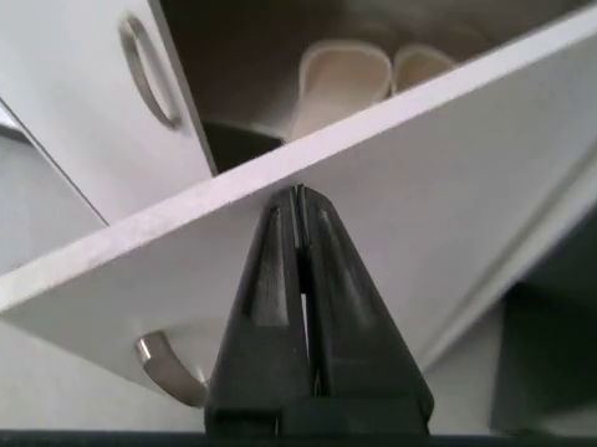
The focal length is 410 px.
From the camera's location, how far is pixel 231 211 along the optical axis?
5.25 inches

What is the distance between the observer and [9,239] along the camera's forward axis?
1.147 metres

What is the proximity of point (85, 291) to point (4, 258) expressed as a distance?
4.142 ft

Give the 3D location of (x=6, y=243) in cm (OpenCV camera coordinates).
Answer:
(-86.4, 6.0, 113.9)

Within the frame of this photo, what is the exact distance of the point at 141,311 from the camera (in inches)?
6.11

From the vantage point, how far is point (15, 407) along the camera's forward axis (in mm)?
945

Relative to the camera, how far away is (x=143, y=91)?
0.313 meters

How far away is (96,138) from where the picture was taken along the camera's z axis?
17.21 inches

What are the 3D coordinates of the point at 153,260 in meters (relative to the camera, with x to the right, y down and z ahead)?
(-0.049, 0.012, 0.135)

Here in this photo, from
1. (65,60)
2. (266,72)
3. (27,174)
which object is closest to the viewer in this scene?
(65,60)

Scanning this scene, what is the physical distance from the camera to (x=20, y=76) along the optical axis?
38.5 centimetres

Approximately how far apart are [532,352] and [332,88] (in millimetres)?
594

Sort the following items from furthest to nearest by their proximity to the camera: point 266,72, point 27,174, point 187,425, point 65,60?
1. point 27,174
2. point 187,425
3. point 266,72
4. point 65,60

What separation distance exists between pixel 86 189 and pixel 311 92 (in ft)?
1.197

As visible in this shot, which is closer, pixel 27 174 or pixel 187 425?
pixel 187 425

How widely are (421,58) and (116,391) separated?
0.952 meters

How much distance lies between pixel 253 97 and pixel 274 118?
0.139 feet

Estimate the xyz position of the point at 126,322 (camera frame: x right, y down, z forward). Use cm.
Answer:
(-6.9, 3.9, 15.7)

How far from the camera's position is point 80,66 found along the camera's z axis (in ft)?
1.119

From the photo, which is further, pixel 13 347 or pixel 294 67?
pixel 13 347

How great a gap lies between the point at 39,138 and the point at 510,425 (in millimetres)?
870

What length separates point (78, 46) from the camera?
0.320m
